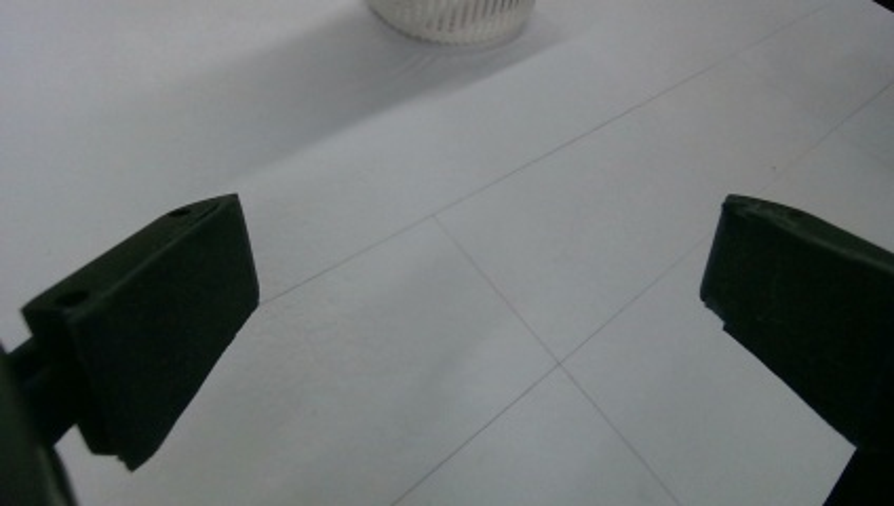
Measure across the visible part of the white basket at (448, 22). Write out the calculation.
Physical size ≈ 9.4 cm
Edges: (386, 22), (523, 22)
Size in pixels = 523 - 386 = 137 px
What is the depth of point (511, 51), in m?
0.315
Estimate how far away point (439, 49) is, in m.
0.302
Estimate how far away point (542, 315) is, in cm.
21.3
